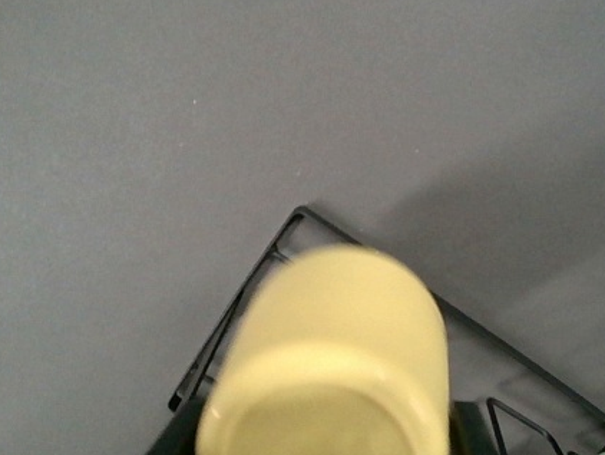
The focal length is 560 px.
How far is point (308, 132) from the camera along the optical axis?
0.273m

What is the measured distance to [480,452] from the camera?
4.79 inches

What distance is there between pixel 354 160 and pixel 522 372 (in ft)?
0.490

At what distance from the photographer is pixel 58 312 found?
1.000 ft

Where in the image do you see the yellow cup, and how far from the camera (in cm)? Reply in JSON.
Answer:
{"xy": [323, 414], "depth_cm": 12.3}

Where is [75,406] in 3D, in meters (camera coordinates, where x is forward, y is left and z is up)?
(0.318, 0.126, -0.100)

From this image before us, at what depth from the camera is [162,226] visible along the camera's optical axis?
289mm

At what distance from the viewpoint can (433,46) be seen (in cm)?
25.9

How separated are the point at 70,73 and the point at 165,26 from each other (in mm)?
51

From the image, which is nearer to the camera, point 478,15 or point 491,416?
point 478,15

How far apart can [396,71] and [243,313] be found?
0.480 feet

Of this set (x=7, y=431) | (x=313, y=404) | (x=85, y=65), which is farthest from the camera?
(x=7, y=431)

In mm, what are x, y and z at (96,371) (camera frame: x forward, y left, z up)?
(312, 111, -78)

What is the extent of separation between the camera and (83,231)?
29.3 centimetres

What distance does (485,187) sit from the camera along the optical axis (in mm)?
272

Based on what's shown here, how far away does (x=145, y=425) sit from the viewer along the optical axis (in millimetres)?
318

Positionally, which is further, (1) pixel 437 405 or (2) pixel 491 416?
(2) pixel 491 416

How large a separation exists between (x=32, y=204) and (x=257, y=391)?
0.703ft
